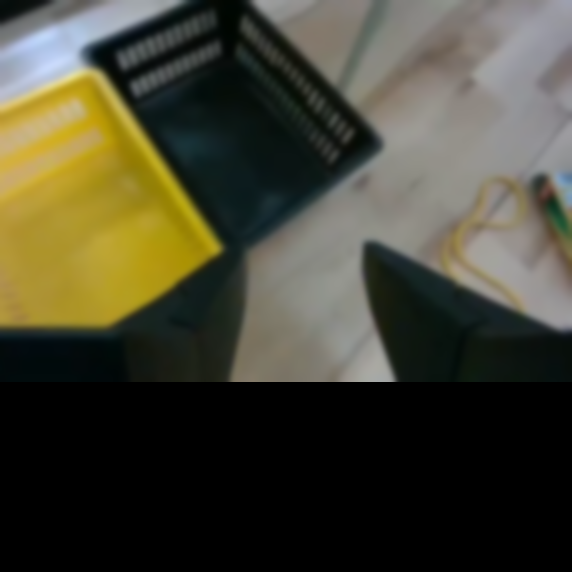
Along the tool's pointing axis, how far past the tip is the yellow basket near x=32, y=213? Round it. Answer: ~4 inches
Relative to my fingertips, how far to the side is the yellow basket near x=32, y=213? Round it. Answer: left: 6 inches
